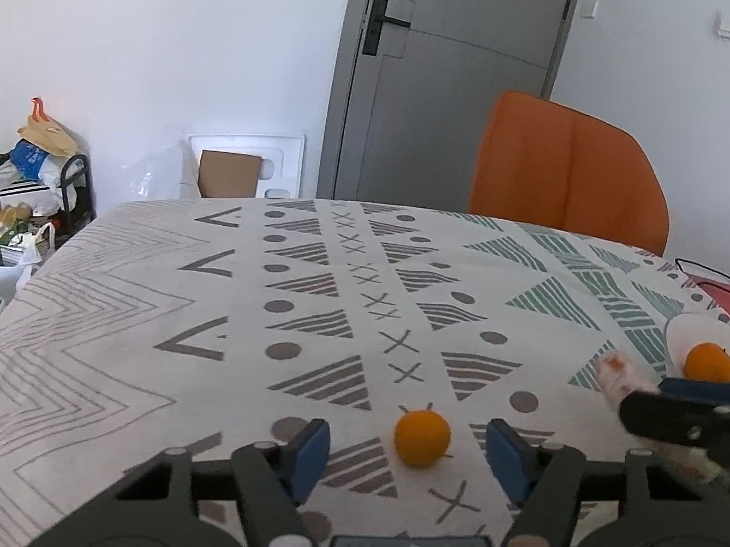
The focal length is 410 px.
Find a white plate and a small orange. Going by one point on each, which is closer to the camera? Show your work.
White plate: at (688, 329), depth ≈ 27.6 cm
Small orange: at (421, 435), depth ≈ 17.0 cm
Depths: 17.0 < 27.6
Closer: small orange
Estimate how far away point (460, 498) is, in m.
0.167
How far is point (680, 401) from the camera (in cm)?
13.1
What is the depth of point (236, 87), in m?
1.203
